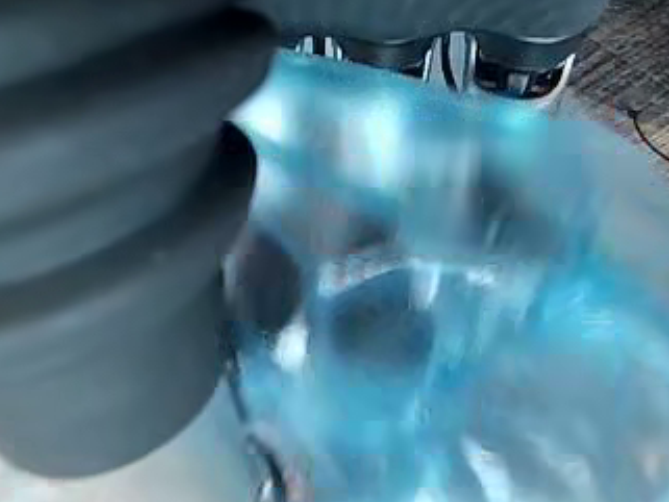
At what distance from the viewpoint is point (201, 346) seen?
0.232 ft

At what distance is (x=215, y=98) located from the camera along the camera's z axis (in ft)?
0.169

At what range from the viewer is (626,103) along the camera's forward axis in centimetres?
43.4

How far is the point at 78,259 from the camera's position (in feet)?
0.184

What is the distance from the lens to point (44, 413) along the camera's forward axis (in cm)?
6.5

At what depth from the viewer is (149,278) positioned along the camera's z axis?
0.191 ft

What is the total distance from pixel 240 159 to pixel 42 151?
1.9 centimetres

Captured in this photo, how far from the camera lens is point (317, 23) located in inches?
2.50

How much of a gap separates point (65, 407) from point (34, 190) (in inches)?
1.09

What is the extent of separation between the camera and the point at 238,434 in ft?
0.293

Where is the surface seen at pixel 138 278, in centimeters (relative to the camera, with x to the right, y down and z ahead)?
(-1.8, 0.3, 5.8)

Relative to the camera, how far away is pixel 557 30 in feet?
0.239

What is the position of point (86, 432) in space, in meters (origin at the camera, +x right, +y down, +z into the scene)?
(-0.028, 0.020, 0.071)

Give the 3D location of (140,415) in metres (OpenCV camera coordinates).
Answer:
(-0.023, 0.019, 0.073)

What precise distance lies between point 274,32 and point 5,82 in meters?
0.025
